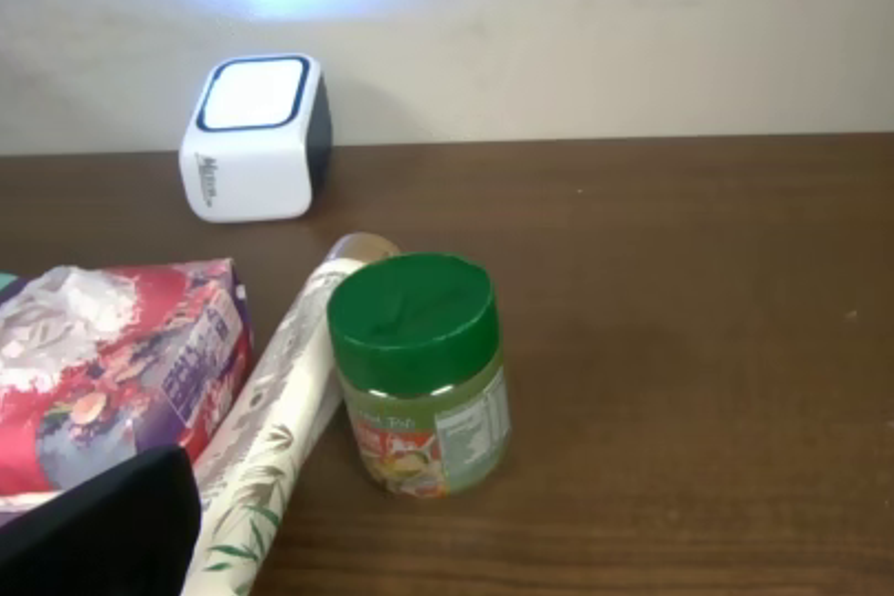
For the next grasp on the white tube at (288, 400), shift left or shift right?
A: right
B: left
B

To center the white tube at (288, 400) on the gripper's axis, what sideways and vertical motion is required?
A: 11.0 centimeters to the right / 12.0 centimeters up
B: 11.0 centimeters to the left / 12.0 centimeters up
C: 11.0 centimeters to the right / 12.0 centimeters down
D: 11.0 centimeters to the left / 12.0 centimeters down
D

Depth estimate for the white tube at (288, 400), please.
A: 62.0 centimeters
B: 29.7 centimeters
B

